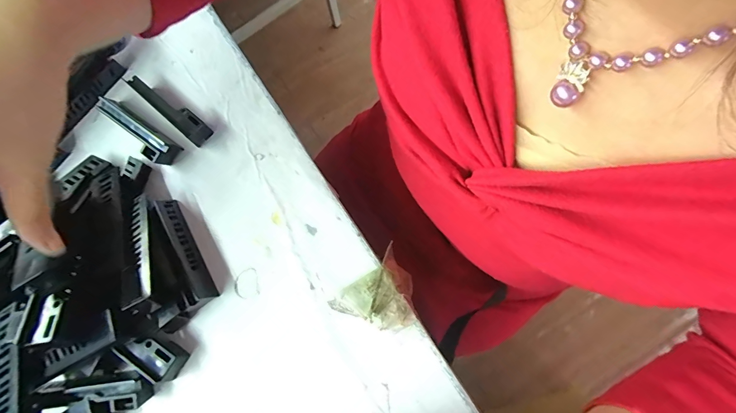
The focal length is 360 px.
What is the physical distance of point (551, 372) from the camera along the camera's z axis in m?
0.893

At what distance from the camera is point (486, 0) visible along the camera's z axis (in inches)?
7.02

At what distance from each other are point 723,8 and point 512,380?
96.8 centimetres

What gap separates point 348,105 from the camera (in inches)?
47.79

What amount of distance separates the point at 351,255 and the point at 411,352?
84mm

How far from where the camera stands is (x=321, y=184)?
1.004 ft

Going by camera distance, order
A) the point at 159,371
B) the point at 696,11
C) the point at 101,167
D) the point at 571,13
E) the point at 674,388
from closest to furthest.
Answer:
the point at 696,11, the point at 571,13, the point at 674,388, the point at 159,371, the point at 101,167

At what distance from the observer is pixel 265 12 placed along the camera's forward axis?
104.8 cm

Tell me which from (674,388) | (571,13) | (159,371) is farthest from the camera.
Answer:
(159,371)

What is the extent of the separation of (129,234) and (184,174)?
7.2 cm

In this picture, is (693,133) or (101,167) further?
(101,167)

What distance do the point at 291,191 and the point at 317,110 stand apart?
0.960 metres

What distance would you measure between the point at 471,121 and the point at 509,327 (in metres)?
0.351

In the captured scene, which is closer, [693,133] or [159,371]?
[693,133]

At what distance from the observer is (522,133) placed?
8.25 inches

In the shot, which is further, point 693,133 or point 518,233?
point 518,233

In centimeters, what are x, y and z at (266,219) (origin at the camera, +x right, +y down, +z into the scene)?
(-8.5, 1.1, 30.2)

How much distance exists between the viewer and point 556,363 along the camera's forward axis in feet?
2.951

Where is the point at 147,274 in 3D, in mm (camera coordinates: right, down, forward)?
(-162, 50, 263)

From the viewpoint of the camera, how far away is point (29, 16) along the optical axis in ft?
0.633

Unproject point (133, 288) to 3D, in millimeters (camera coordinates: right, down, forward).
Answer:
(-170, 59, 259)

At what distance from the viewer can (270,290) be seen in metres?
0.283

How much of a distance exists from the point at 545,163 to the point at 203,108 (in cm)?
30.3
